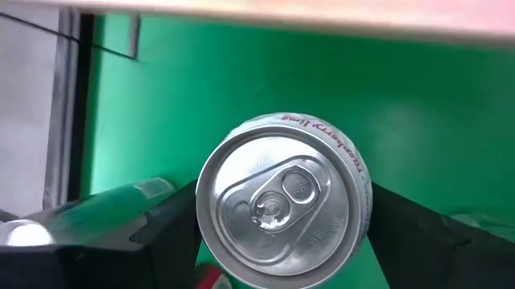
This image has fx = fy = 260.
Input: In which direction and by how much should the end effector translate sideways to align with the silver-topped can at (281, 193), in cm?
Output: 0.3 cm left
